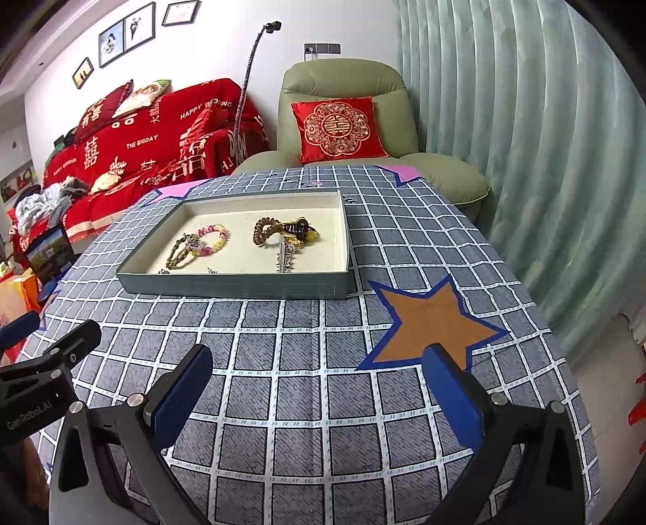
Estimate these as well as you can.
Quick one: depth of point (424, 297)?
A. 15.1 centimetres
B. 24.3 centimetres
B.
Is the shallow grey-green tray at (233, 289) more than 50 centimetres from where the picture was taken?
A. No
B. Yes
A.
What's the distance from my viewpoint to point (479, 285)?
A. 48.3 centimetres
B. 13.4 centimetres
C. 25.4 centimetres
C.
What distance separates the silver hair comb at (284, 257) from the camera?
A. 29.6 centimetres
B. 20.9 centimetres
A.
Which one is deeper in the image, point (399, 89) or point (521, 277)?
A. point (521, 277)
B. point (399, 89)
B.
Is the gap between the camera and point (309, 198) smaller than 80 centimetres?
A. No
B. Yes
B.
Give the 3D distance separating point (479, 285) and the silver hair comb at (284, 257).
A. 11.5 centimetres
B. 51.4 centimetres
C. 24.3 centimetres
C.
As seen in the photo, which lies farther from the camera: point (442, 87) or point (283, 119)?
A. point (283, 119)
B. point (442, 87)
A.
